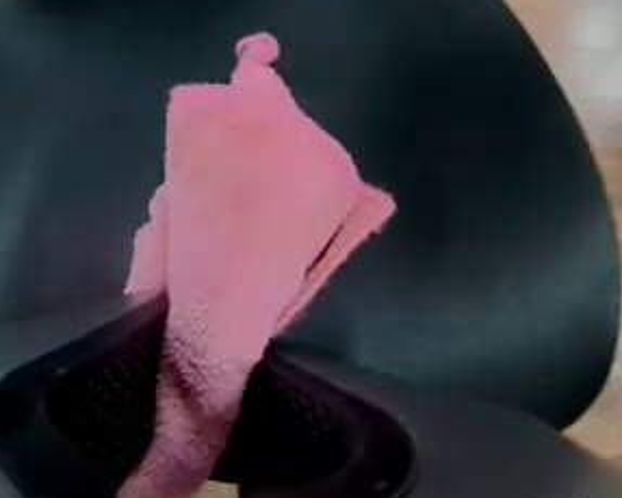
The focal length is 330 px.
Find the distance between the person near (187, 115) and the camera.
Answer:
I don't see a person.
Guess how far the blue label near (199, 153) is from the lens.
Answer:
I don't see any blue label in this image.
